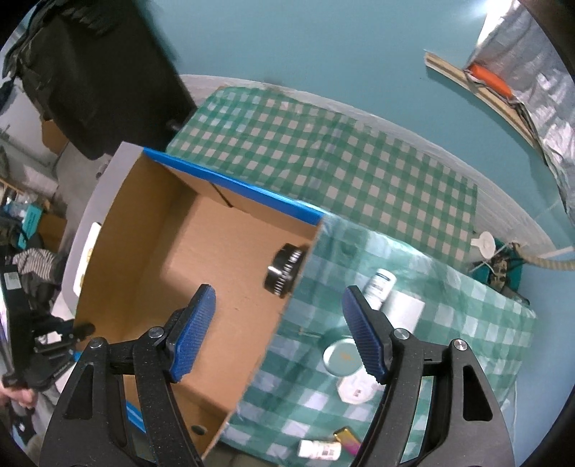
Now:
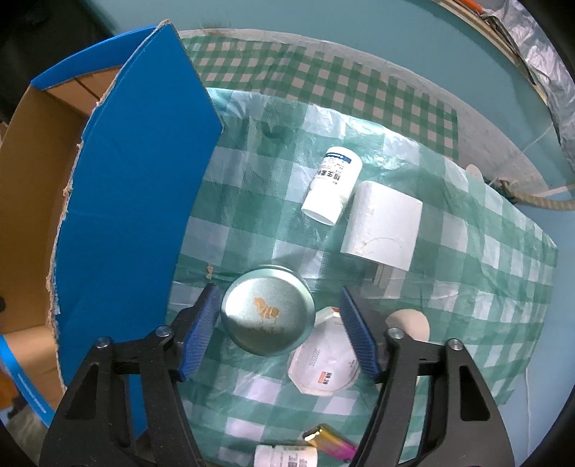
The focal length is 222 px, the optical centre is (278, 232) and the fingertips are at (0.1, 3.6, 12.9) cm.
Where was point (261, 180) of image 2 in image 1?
[338, 281]
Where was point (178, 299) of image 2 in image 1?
[276, 345]
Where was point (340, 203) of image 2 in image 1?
[380, 302]
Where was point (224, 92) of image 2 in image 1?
[316, 210]
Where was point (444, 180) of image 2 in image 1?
[444, 282]
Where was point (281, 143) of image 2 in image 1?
[352, 259]
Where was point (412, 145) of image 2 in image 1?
[427, 260]
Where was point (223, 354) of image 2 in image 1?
[298, 378]
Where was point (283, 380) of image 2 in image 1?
[330, 395]
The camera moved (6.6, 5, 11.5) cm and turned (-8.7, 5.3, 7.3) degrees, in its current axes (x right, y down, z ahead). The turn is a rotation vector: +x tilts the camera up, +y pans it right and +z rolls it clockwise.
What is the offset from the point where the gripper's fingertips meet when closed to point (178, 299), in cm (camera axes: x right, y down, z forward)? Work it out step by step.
Match in image 1: (276, 345)
Lens distortion: too large to triangulate
Depth ≈ 15.4 cm
Right of the camera ≈ -7.7 cm
Down from the camera ≈ 5.2 cm
From the fingertips = (right, down, depth) - fingertips = (-7.7, 5.2, 15.4) - (0.1, 3.6, 12.9) = (-7.8, 1.6, 2.5) cm
If I closed now, would that point be between the fingertips? no
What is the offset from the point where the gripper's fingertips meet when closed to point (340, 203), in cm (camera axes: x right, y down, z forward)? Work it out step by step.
Match in image 1: (380, 302)
Lens distortion: too large to triangulate
Depth ≈ 13.5 cm
Right of the camera = (x - centre x) · depth / focal length = (340 - 278) · 13.5 / 222 = 3.8 cm
Down from the camera = (y - centre y) · depth / focal length = (203 - 232) · 13.5 / 222 = -1.8 cm
From the fingertips = (right, down, depth) - fingertips = (3.8, -1.8, 13.5) - (0.1, 3.6, 12.9) = (3.7, -5.4, 0.6) cm
If I closed now, would that point be between the fingertips? no
